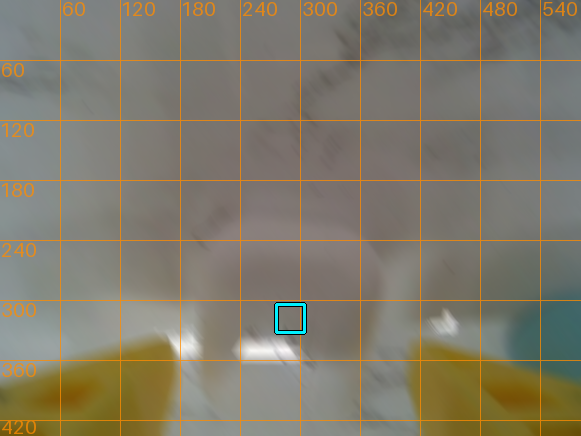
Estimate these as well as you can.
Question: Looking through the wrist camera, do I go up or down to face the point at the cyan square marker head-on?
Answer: Up.

